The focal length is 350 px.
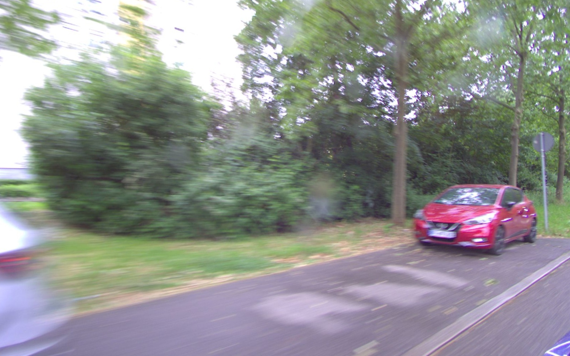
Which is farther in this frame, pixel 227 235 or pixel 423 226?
pixel 227 235

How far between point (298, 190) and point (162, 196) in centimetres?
469

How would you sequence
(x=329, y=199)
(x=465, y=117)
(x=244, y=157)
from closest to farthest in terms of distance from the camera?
(x=329, y=199) → (x=244, y=157) → (x=465, y=117)

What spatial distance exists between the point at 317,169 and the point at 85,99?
8.59 meters

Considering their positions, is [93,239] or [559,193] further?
[559,193]

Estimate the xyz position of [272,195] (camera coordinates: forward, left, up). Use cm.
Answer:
(1028, 37, -49)

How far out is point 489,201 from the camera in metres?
7.91

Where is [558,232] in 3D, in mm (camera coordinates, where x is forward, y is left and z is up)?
(10357, -7837, -1520)

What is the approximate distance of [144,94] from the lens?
32.5 ft

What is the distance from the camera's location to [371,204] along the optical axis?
1579 cm

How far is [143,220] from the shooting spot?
919 centimetres

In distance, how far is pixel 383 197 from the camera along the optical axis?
639 inches

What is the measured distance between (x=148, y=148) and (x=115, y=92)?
182cm

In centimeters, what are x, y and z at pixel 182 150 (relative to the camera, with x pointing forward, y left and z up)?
(1101, 322, 82)

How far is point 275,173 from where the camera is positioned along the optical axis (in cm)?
1084

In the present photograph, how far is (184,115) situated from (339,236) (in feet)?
19.0

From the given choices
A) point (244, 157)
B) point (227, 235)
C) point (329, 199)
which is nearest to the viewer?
point (227, 235)

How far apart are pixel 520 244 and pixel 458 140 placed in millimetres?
19716

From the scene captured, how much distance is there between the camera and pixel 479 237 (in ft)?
23.5

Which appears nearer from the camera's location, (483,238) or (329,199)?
(483,238)

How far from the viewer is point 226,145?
1372cm

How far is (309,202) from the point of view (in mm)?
11783

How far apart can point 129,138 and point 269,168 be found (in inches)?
184
